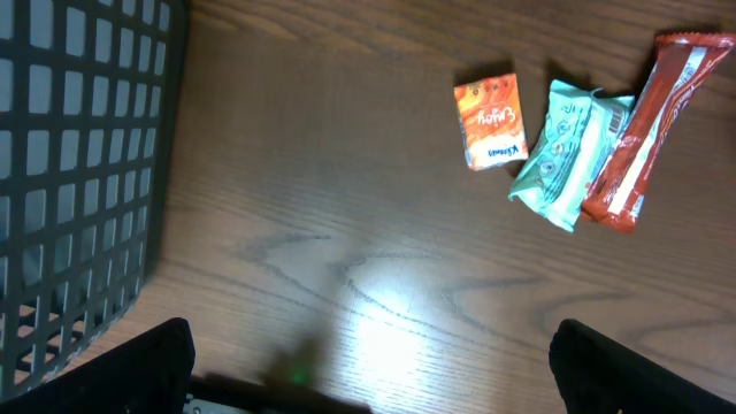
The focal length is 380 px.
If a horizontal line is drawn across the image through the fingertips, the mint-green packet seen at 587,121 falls above it.
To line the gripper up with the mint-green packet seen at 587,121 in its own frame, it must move 0.002 meters up.
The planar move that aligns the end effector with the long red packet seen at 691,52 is 0.258 meters right and 0.053 meters up.
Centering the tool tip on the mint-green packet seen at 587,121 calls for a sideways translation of 0.176 meters right.
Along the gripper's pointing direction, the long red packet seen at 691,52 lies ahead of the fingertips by 0.252 meters.
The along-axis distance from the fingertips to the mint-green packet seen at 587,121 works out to 0.232 meters.
